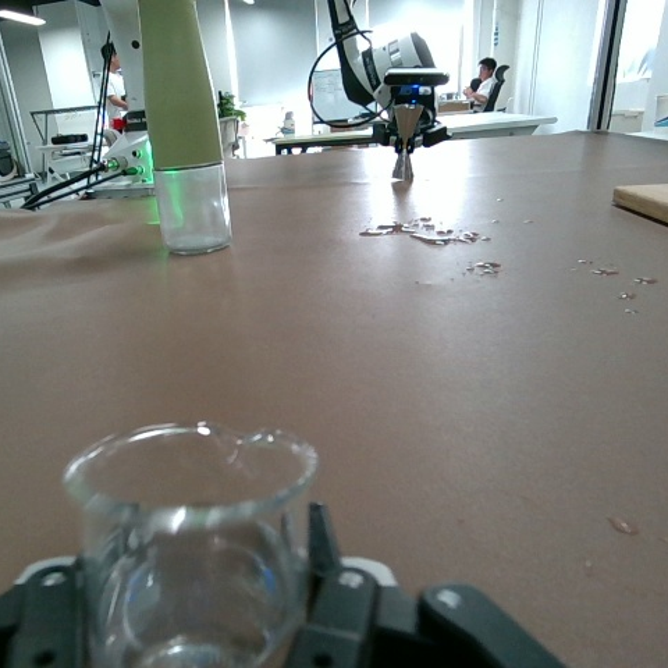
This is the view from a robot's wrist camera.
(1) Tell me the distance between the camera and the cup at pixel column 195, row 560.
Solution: about 0.116 m
